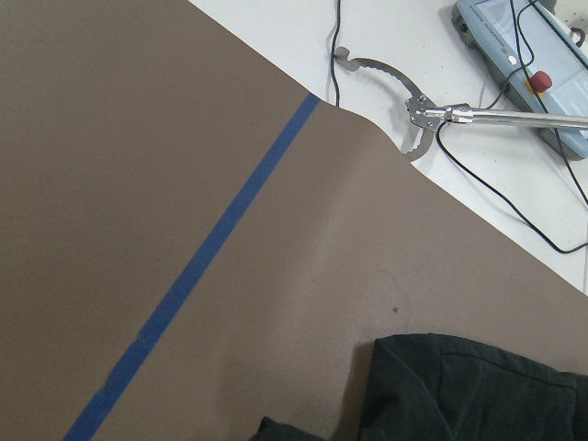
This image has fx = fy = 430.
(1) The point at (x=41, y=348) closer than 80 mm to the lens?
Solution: no
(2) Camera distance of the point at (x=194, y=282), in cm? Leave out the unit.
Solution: 23.1
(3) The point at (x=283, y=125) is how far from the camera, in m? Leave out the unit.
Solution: 0.299
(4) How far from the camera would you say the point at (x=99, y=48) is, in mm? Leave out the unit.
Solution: 266
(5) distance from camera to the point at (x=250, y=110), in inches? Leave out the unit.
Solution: 11.5
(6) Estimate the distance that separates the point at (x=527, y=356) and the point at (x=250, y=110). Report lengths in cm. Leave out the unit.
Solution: 26.3
